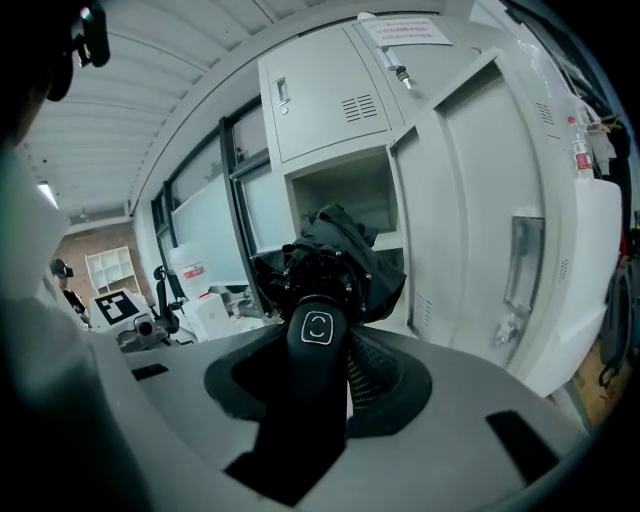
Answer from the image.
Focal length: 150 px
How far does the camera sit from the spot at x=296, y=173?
about 0.34 m
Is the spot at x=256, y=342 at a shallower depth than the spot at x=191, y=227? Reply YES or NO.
YES
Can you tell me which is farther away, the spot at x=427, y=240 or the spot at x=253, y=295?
the spot at x=253, y=295
